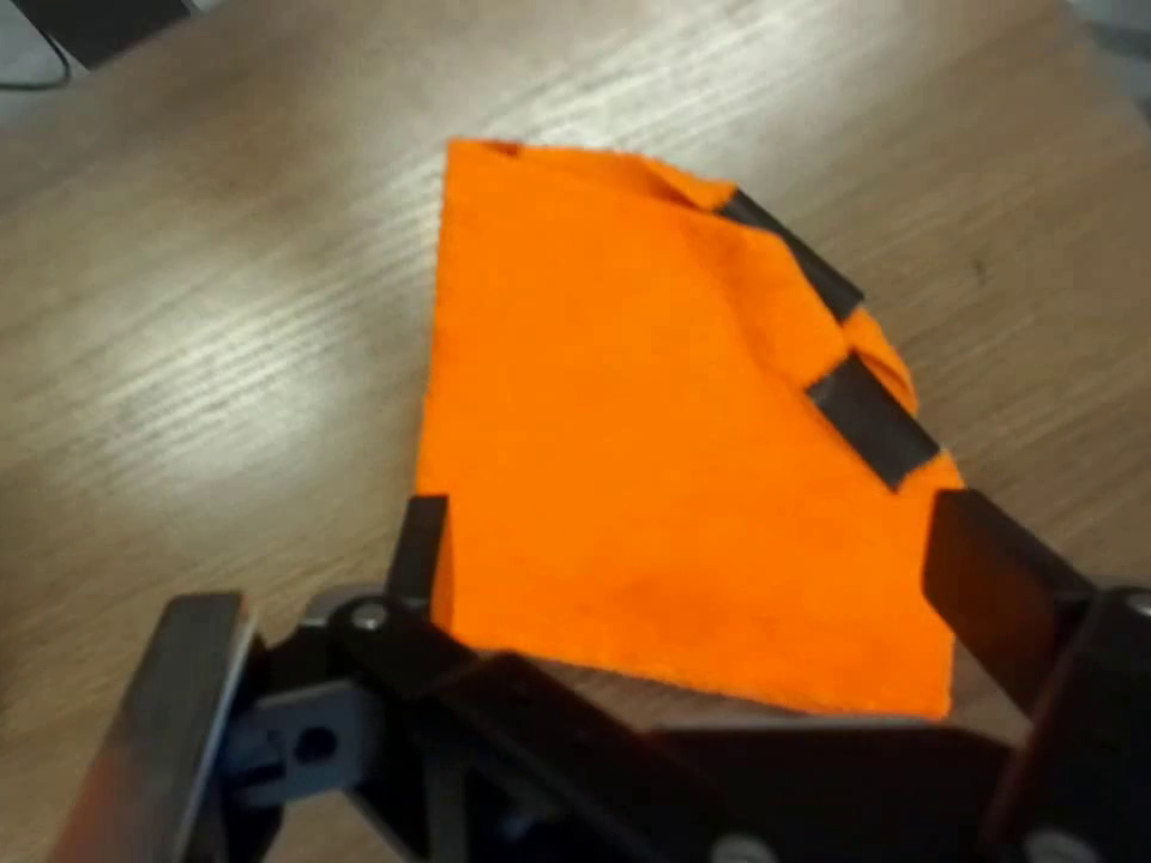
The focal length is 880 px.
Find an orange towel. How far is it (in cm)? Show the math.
Pixel: (632, 433)
Edge pixels: (425, 398), (954, 460)
Span in the image = sqrt((954 - 425)**2 + (460 - 398)**2) = 533 px
Actual span ~ 16.3 cm
Distance = focal length * actual span / span in the image = 880 * 16.3 / 533 = 26.9 cm
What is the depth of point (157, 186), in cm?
29.6
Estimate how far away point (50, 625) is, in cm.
28.6
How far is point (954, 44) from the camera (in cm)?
28.5
